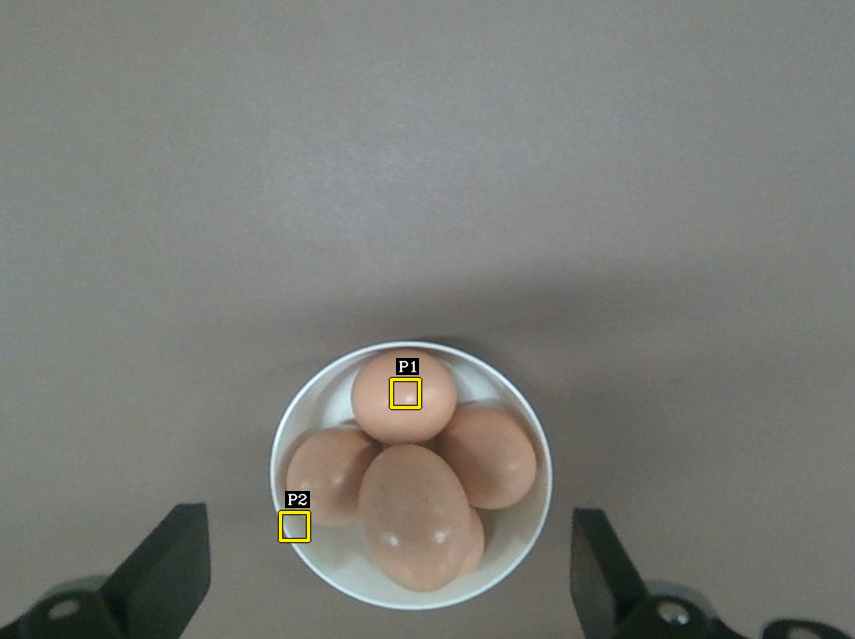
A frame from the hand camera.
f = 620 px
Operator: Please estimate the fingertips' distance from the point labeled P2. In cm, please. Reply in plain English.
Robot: Approximately 12.0 centimeters.
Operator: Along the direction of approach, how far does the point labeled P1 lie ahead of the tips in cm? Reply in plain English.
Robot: 9.2 centimeters ahead.
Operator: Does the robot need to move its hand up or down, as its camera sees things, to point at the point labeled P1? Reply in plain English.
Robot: Move the hand up.
